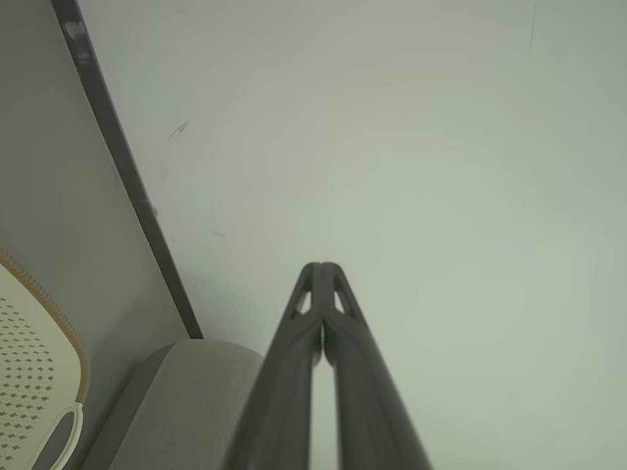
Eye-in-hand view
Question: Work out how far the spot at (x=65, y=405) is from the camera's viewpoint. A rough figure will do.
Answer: 43 cm from the camera.

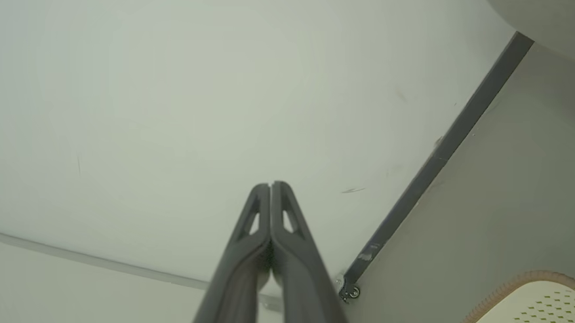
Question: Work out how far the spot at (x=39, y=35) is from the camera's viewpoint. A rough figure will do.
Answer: 64 cm from the camera.

